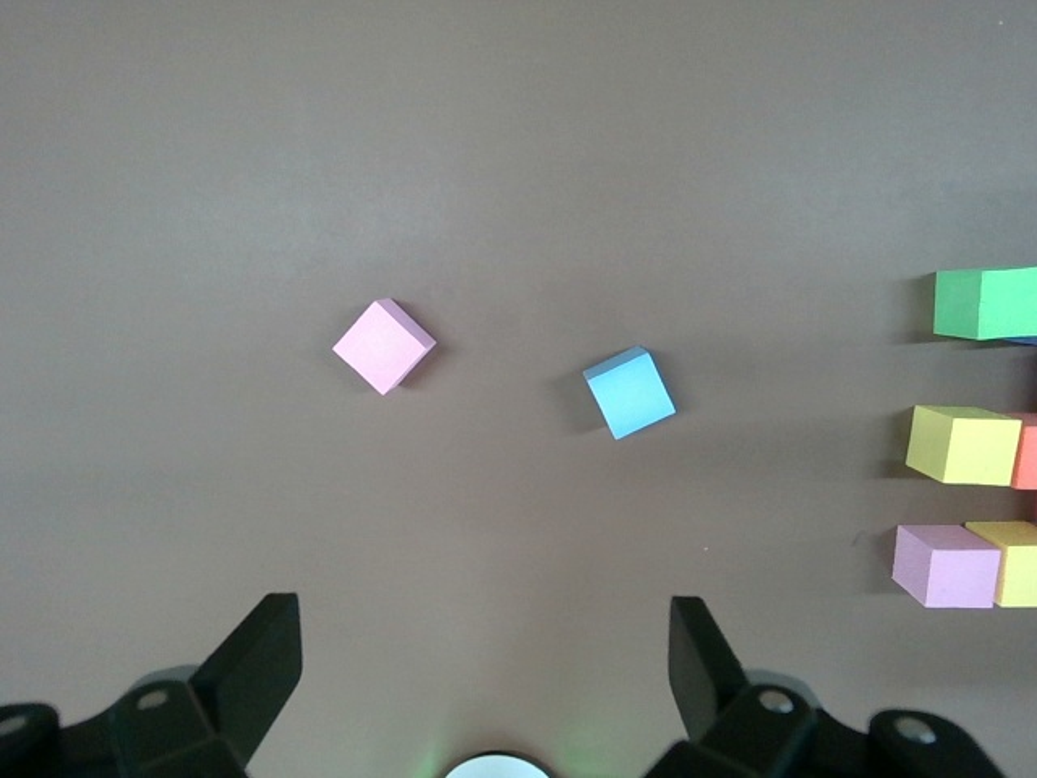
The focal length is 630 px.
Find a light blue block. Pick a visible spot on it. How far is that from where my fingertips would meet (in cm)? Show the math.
Where the fingertips would meet: at (484, 633), depth ≈ 16.4 cm
Light blue block: at (627, 389), depth ≈ 56.0 cm
Forward = object depth - fingertip depth = 56.0 - 16.4 = 39.6 cm
Right of the fingertips ≈ 10.3 cm
Down from the fingertips ≈ -6.8 cm
Straight-line distance = sqrt(forward^2 + right^2 + down^2) = sqrt(39.6^2 + 10.3^2 + (-6.8)^2) = 41.5 cm
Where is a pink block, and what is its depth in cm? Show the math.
Pixel: (383, 347)
Opposite edges: (356, 319), (410, 369)
Size in pixels = sqrt((410 - 356)^2 + (369 - 319)^2) = 74 px
Actual size ≈ 6.5 cm
Depth = focal length * actual size / size in pixels = 630 * 6.5 / 74 = 55.3 cm
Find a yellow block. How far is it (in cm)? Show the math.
Pixel: (1013, 535)
Opposite edges: (1001, 522), (1001, 605)
Size in pixels = 605 - 522 = 83 px
Actual size ≈ 8.3 cm
Depth = focal length * actual size / size in pixels = 630 * 8.3 / 83 = 63.0 cm
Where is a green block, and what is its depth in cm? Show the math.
Pixel: (989, 303)
Opposite edges: (985, 269), (985, 339)
Size in pixels = 339 - 269 = 70 px
Actual size ≈ 6.0 cm
Depth = focal length * actual size / size in pixels = 630 * 6.0 / 70 = 54.0 cm
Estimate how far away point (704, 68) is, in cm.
56.7
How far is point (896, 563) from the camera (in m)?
0.644
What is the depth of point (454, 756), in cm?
70.5
